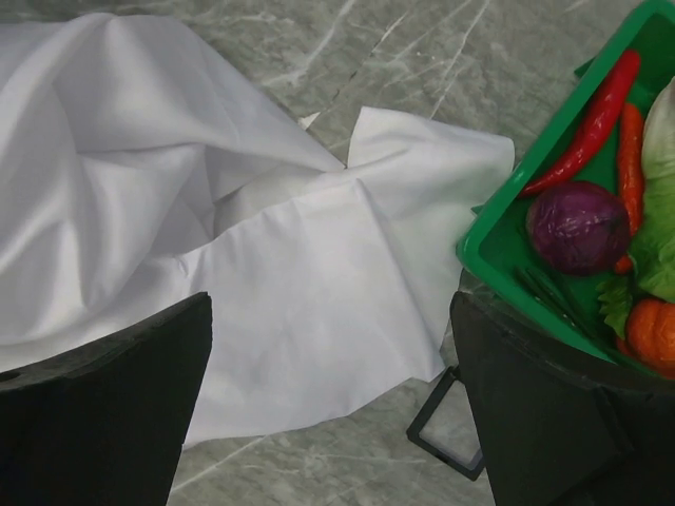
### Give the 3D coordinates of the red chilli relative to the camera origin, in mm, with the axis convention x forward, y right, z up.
[332, 197, 109]

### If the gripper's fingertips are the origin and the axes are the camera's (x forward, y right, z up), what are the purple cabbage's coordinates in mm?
[151, 174, 36]

